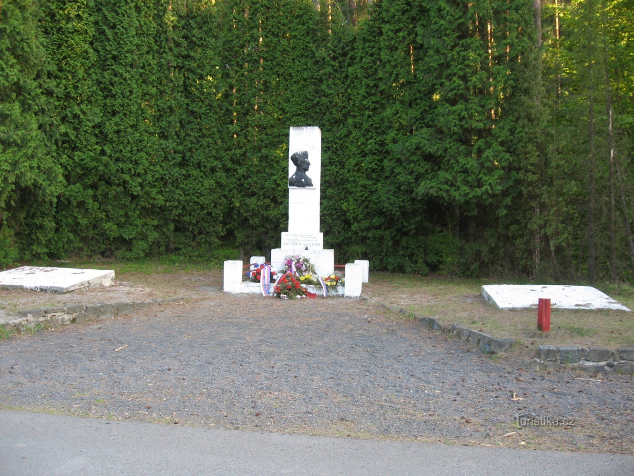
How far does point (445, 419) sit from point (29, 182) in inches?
432

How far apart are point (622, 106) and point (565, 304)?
7138 mm

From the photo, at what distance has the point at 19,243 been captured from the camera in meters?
14.1

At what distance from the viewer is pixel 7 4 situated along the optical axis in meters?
12.0

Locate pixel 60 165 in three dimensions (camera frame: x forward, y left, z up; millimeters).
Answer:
(13969, 6559, 1841)

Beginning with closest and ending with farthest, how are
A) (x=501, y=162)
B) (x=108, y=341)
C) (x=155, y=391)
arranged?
(x=155, y=391) → (x=108, y=341) → (x=501, y=162)

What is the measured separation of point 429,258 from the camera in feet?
47.3

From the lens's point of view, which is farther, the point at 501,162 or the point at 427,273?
the point at 427,273

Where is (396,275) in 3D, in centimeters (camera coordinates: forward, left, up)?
(1430, -207, -97)

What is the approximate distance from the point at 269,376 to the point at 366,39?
37.8 feet

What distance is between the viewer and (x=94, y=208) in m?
14.6

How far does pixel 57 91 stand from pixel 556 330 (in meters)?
12.7

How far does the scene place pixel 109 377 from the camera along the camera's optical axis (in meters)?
5.34

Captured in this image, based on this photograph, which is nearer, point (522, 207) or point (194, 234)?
point (522, 207)

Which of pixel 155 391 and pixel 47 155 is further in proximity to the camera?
pixel 47 155

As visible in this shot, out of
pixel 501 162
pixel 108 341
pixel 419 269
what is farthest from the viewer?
pixel 419 269

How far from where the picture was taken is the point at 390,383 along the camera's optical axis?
5.28 metres

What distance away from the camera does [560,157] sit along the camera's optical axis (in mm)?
11672

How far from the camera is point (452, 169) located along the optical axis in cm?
1241

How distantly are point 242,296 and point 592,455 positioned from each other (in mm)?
7561

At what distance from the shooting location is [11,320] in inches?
280

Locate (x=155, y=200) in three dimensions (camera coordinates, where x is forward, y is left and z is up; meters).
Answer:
(15.05, 4.45, 1.03)

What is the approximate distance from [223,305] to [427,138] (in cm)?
637
